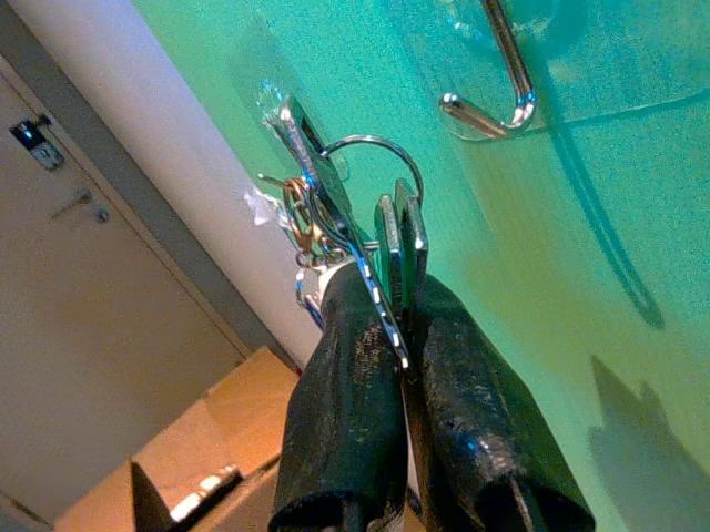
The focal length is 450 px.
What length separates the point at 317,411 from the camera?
0.207 feet

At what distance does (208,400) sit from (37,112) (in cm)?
70.6

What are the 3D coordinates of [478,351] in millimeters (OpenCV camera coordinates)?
(20, 14, 70)

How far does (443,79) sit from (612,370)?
0.090 m

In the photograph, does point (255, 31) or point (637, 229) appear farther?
point (255, 31)

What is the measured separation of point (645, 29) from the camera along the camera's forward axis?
68mm

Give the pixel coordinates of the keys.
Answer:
(391, 238)

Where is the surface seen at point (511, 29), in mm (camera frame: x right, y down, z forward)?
(31, -44, 83)

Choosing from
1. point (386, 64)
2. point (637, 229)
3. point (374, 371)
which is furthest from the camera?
point (386, 64)

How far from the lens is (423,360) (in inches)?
2.78

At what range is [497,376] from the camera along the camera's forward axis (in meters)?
0.067

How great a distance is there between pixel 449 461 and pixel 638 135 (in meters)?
0.067

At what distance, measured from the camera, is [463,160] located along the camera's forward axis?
0.387ft

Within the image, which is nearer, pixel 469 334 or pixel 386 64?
pixel 469 334

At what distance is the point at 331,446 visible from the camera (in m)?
0.058

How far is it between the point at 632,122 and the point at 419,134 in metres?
0.057

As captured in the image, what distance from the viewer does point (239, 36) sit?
0.171 meters

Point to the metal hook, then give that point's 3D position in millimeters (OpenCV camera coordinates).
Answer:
[514,70], at (32, -38, 86)

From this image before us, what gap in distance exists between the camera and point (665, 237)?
0.288 feet
